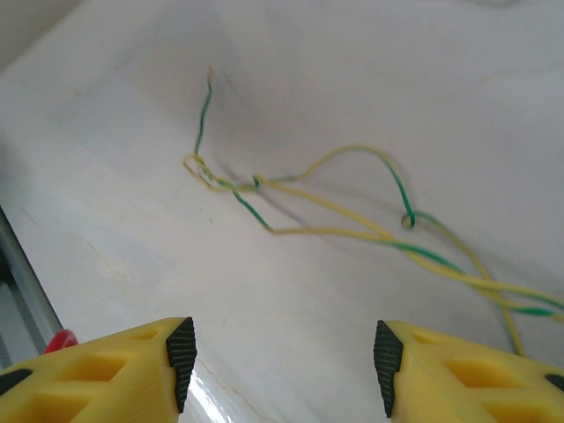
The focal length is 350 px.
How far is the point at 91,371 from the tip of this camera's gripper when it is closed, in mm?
47

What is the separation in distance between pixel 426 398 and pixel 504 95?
25.2 cm

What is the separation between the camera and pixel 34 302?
29.2cm

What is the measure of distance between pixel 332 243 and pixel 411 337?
15.6cm

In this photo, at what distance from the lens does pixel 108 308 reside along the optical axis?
0.266 metres

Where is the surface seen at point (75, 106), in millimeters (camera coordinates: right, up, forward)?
(-241, 124, 404)

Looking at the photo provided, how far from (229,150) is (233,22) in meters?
0.176

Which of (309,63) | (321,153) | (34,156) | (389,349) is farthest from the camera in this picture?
(34,156)

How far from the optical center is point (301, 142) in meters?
0.280

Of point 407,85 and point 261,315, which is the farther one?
point 407,85

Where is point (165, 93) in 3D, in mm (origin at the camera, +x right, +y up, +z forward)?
(-121, 123, 361)

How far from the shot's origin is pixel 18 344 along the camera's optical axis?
278 mm

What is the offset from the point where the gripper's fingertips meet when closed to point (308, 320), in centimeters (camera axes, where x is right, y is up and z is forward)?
(1.7, -3.5, 12.4)

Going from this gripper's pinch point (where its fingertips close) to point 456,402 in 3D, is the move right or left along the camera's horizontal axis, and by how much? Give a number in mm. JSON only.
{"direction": "right", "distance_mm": 28}

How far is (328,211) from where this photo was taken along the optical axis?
0.246 m

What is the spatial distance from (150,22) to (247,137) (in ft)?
0.848

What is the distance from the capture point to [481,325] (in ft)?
0.619

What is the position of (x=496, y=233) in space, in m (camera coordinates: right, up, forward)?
(0.130, -0.013, 0.206)

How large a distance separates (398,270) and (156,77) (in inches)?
12.70

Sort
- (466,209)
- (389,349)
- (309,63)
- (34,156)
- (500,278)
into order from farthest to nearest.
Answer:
(34,156), (309,63), (466,209), (500,278), (389,349)

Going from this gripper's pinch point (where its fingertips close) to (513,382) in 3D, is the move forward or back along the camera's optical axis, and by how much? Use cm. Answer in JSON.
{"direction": "back", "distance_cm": 3.1}

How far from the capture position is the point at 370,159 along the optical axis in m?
0.254

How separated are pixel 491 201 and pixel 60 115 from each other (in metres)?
0.448

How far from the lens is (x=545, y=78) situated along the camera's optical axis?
24.0cm

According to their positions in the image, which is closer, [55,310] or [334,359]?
[334,359]

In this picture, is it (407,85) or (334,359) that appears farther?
(407,85)

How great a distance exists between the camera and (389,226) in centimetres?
22.8
